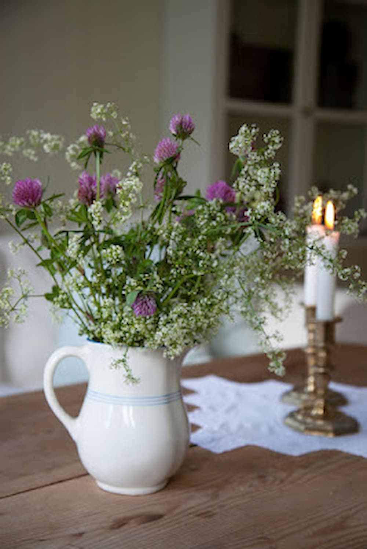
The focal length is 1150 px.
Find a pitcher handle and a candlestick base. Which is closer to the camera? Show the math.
Pitcher handle: at (50, 387), depth ≈ 110.5 cm
Candlestick base: at (321, 422), depth ≈ 129.0 cm
Depths: 110.5 < 129.0
Answer: pitcher handle
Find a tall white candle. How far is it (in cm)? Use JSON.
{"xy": [326, 273], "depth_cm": 129.5}
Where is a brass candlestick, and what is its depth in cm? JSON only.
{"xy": [320, 404], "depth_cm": 131.4}
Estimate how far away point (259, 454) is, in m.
1.21
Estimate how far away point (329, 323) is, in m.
1.31
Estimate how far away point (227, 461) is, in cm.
118.8
